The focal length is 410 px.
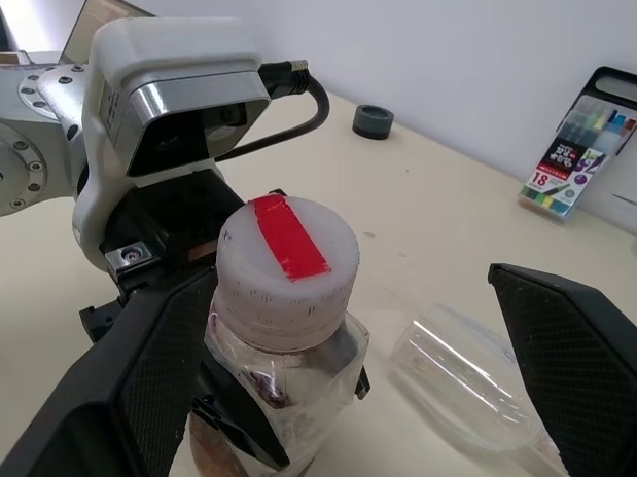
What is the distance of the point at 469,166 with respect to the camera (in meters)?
0.639

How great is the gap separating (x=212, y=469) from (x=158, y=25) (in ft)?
0.552

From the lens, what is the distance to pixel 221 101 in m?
0.111

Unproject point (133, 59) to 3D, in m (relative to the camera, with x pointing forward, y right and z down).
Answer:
(0.099, -0.046, -0.044)

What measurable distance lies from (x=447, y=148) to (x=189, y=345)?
675 mm

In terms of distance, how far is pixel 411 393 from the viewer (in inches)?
10.62

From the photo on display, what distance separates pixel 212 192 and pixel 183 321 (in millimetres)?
92

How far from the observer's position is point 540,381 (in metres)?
0.082

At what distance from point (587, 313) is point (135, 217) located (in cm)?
14.1

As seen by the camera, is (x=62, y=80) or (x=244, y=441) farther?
(x=62, y=80)

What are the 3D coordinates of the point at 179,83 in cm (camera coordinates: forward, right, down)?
(10.5, -3.6, -4.1)

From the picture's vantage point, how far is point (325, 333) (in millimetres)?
116

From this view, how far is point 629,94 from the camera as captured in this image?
526 mm

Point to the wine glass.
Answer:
[459,380]

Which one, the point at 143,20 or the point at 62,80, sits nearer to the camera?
the point at 143,20

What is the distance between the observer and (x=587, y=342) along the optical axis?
0.227ft

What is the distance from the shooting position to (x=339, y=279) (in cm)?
10.4

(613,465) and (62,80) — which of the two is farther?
(62,80)
